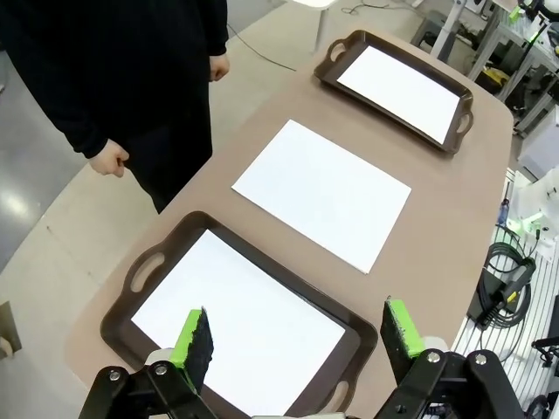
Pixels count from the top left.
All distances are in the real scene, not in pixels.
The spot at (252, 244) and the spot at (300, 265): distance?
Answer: 9 centimetres
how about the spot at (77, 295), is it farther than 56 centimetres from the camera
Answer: yes
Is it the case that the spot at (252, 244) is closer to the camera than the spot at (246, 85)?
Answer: yes
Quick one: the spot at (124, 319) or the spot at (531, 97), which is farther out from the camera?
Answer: the spot at (531, 97)
